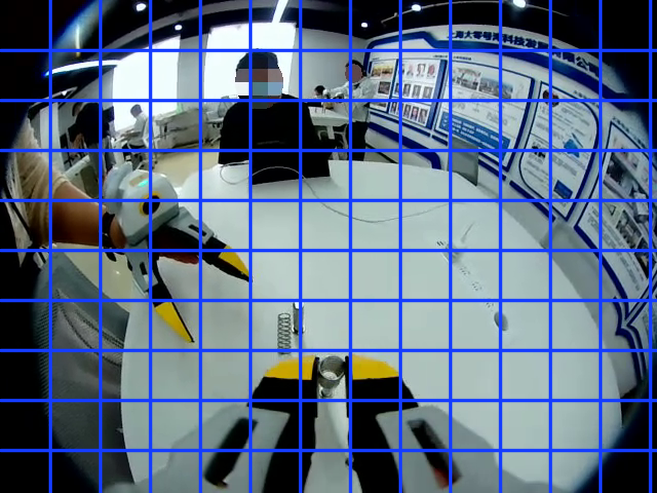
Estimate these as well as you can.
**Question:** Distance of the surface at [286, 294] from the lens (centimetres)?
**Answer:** 29.0 cm

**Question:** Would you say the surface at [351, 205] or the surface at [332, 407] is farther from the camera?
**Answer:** the surface at [351, 205]

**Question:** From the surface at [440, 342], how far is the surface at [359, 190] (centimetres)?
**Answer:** 43.1 cm

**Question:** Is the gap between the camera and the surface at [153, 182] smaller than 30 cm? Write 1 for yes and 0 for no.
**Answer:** 1

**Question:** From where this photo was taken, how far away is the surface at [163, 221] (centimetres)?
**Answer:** 19.1 cm

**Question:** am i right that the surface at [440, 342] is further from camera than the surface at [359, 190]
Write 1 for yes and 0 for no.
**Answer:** 0

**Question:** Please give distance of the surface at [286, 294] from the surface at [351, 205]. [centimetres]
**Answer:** 28.3 cm

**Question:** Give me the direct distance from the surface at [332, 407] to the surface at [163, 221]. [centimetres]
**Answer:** 27.8 cm

